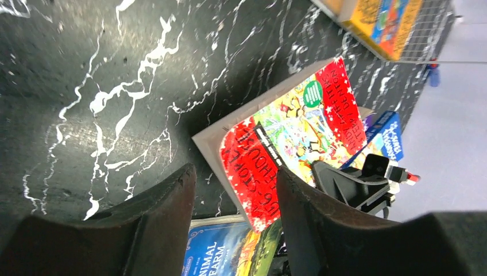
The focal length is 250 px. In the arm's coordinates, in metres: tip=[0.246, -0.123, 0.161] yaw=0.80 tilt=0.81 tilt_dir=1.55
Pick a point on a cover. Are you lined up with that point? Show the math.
Cover: at (305, 129)
Where the gripper would land if lowered straight down: (151, 118)
Offset right in the picture ≈ 0.148 m
Offset up in the picture ≈ -0.021 m
Picture right, in the arm's axes = (cos(yaw), sin(yaw)) = (cos(0.80), sin(0.80)) = (0.697, 0.717)
Picture up, in the arm's axes = (-sin(yaw), cos(yaw)) = (-0.717, 0.697)
Move = offset right · picture right + offset up · picture up = 0.148 · (0.697, 0.717) + (-0.021) · (-0.717, 0.697) = (0.118, 0.091) m
Target = tip + move = (0.246, -0.123) + (0.118, 0.091) = (0.364, -0.032) m
Distance to move = √(0.118² + 0.091²) = 0.149 m
Lined up (within 0.02 m)? 0.149 ≥ 0.02, so no
